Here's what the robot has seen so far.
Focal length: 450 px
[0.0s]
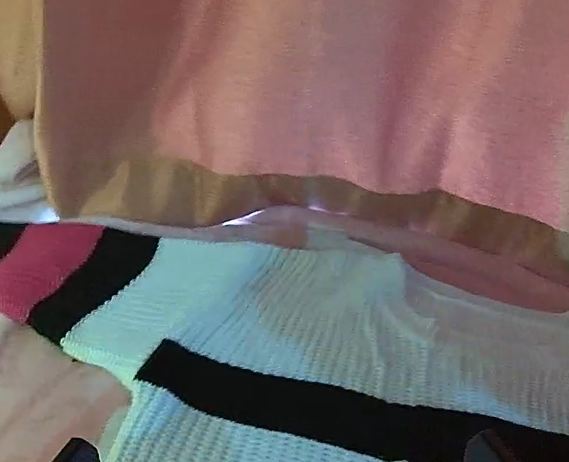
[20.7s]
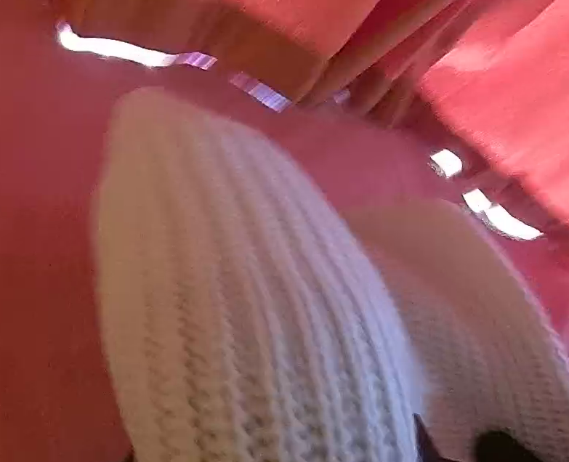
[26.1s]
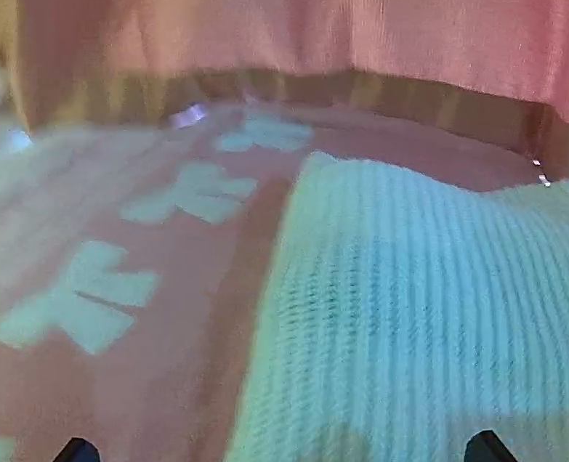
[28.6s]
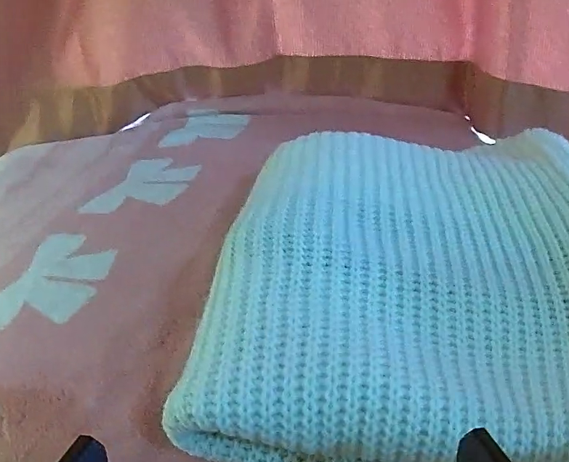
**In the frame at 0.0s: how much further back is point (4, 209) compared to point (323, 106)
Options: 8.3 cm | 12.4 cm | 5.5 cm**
8.3 cm

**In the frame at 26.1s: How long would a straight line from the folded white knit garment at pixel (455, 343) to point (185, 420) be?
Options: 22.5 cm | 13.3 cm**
13.3 cm

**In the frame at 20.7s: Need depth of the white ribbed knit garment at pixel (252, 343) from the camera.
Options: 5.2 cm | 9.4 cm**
9.4 cm

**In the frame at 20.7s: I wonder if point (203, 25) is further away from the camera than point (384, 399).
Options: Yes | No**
Yes

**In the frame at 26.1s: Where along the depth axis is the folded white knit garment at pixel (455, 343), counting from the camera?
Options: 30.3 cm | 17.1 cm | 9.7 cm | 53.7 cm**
17.1 cm

